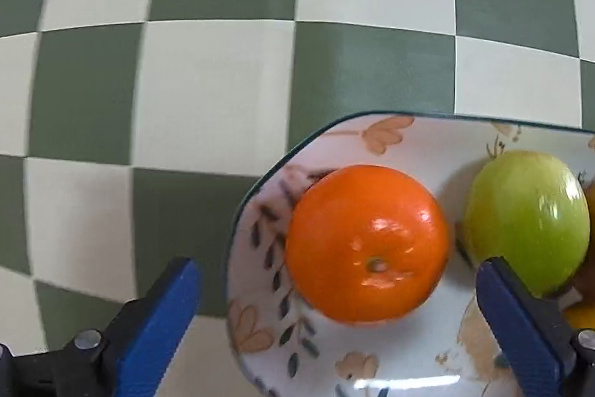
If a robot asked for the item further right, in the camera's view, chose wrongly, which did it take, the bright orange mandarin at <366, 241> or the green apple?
the bright orange mandarin
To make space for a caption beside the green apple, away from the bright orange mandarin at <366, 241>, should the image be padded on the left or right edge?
right
